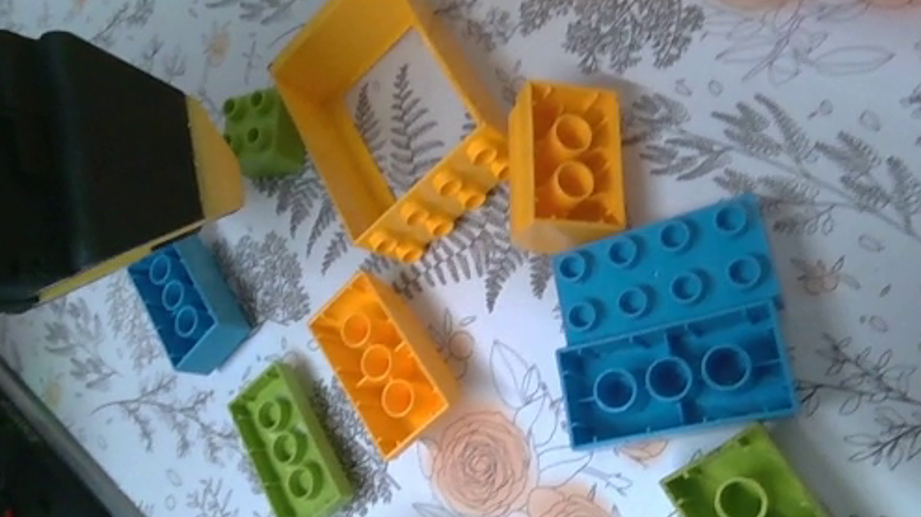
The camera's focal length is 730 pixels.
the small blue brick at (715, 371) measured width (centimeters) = 3
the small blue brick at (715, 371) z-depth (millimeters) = 203
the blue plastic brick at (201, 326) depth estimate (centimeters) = 31
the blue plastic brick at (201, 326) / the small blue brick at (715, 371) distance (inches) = 8
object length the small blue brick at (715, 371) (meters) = 0.06
